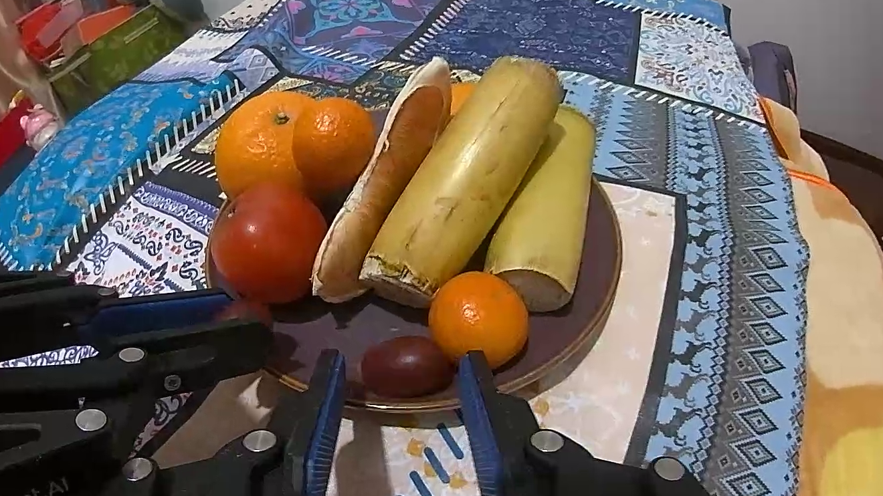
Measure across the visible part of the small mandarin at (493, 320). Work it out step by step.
Real span ≈ 3.4 cm
Edges: (429, 310), (529, 326)
Span in pixels = √((529 − 429)² + (326 − 310)²) = 101 px
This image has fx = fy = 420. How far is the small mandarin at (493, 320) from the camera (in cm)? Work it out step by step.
Depth = focal length × real span ÷ span in pixels = 420 × 3.4 ÷ 101 = 14.1 cm
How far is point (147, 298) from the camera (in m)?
0.117
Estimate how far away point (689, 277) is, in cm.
15.7
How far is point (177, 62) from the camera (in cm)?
39.8
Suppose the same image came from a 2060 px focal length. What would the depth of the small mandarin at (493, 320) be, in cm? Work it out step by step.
Depth = focal length × real span ÷ span in pixels = 2060 × 3.4 ÷ 101 = 69.3 cm
